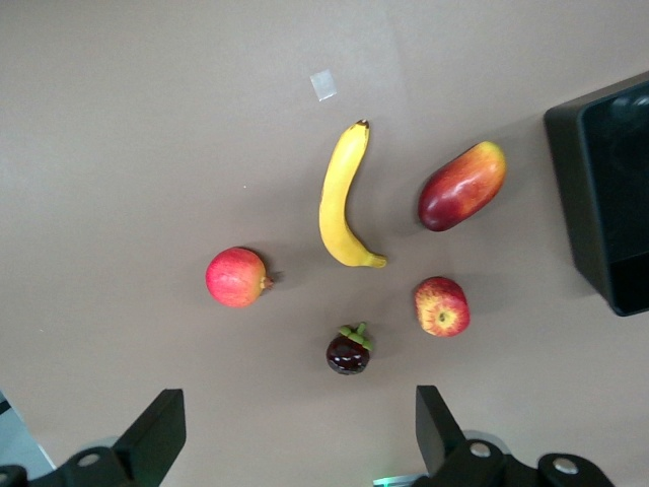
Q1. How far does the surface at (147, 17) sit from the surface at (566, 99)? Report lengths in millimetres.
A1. Looks like 501 mm.

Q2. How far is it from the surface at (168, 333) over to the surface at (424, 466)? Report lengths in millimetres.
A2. 479 mm

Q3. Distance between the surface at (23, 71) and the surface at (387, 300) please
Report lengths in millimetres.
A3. Straight line: 559 mm.

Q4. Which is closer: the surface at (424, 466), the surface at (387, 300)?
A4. Going with the surface at (387, 300).

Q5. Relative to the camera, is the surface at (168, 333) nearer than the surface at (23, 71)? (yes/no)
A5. no

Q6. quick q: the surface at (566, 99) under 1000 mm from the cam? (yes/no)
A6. yes

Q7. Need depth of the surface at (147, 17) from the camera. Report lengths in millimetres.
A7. Somewhere near 459 mm.

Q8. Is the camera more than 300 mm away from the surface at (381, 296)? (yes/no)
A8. yes

